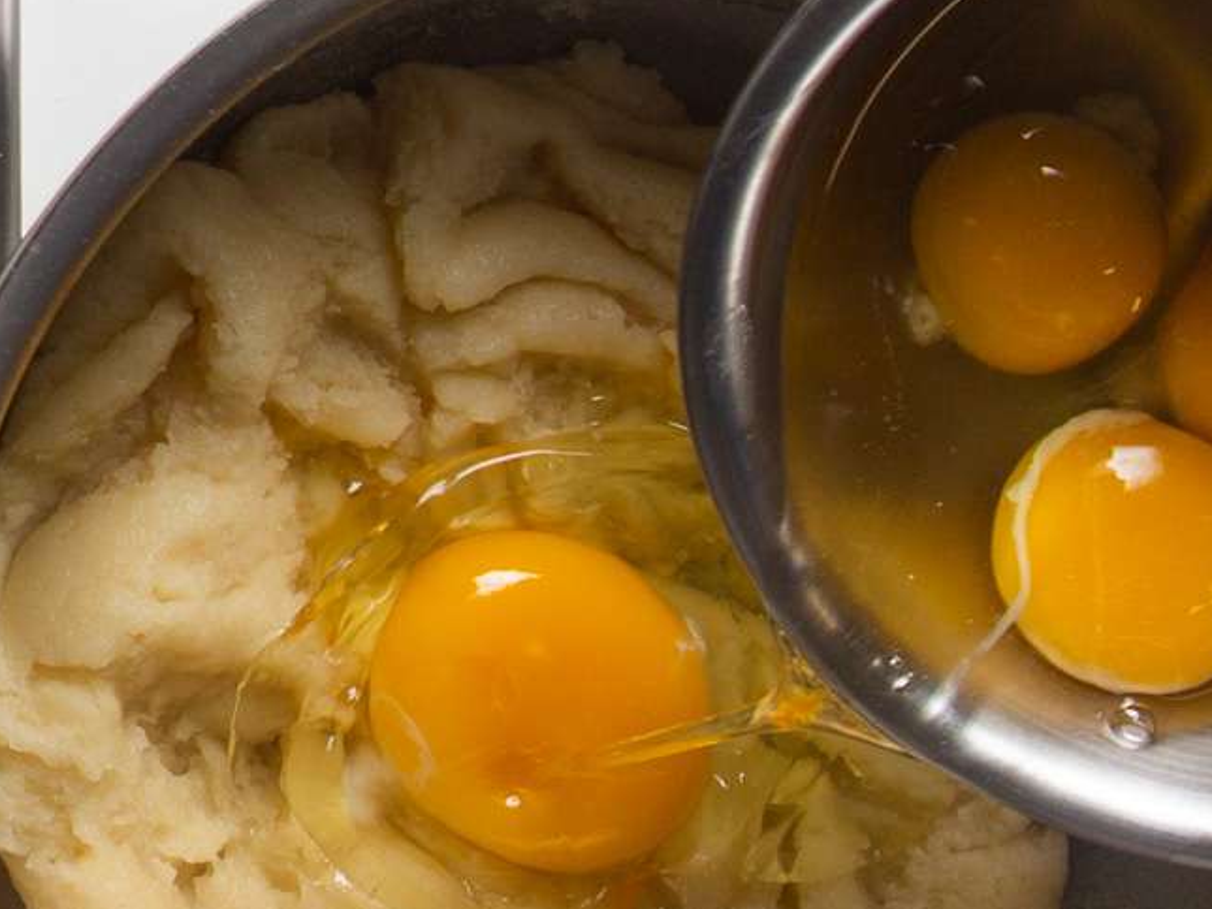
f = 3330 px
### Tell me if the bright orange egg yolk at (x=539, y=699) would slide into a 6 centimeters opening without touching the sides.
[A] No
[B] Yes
[B]

